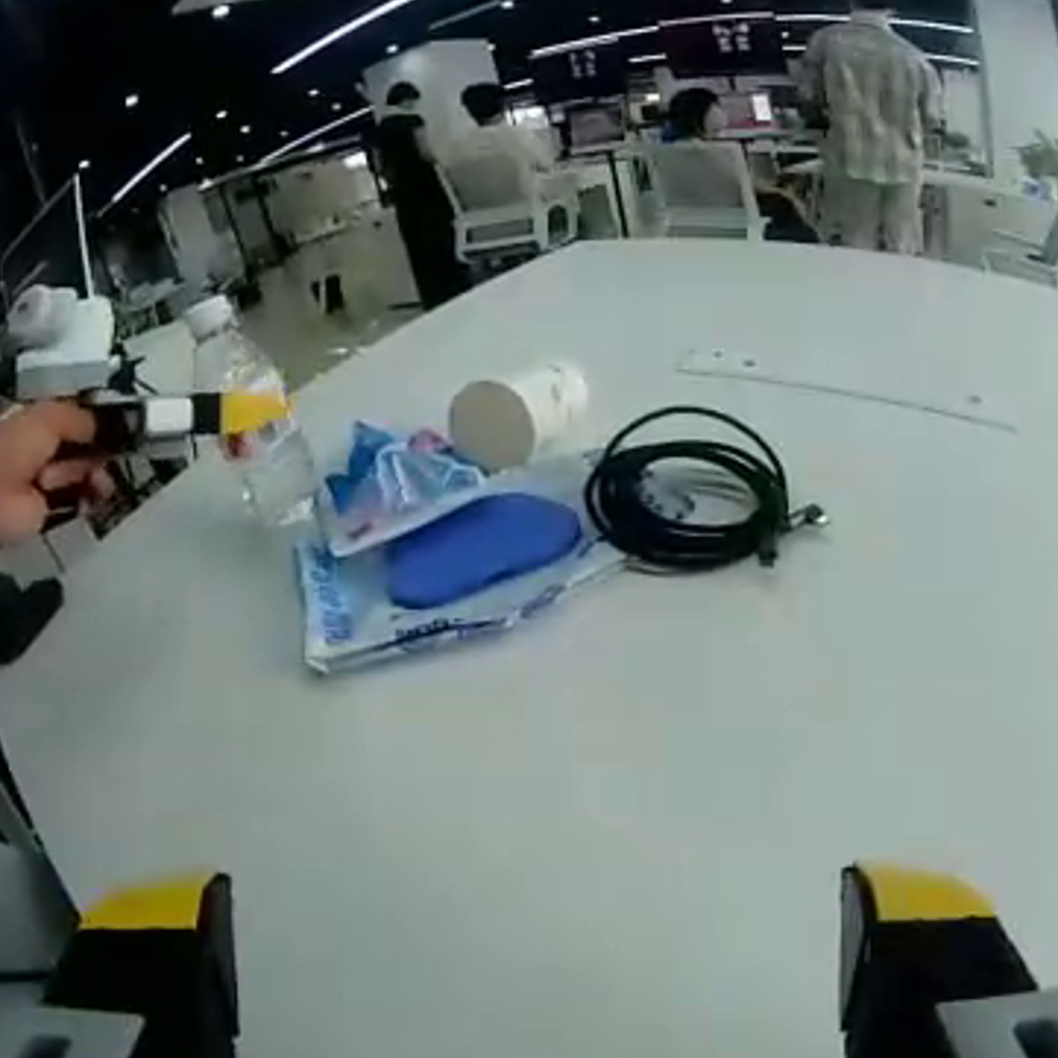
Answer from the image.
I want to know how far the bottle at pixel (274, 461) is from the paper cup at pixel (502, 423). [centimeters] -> Approximately 16.3 centimeters
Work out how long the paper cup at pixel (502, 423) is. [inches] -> Approximately 3.8 inches
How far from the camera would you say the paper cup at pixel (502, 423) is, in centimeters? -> Approximately 37.8 centimeters
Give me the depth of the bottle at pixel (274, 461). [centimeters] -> Approximately 39.6 centimeters
